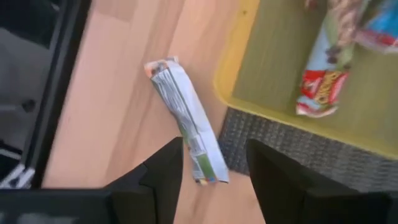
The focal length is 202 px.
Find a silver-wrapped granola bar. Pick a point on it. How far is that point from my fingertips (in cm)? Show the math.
Where the fingertips would meet: pixel (217, 144), depth: about 10.9 cm
Silver-wrapped granola bar: pixel (185, 118), depth: about 20.5 cm
Ahead = object depth - fingertip depth = 20.5 - 10.9 = 9.6 cm
Right of the fingertips: about -2.4 cm
Down from the fingertips: about -1.0 cm
Total distance = sqrt(ahead^2 + right^2 + down^2) = sqrt(9.6^2 + (-2.4)^2 + (-1.0)^2) = 9.9 cm
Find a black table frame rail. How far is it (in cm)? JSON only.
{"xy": [59, 87], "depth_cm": 22.1}
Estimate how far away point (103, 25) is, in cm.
21.7
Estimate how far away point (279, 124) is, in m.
0.21
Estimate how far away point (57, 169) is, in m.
0.23
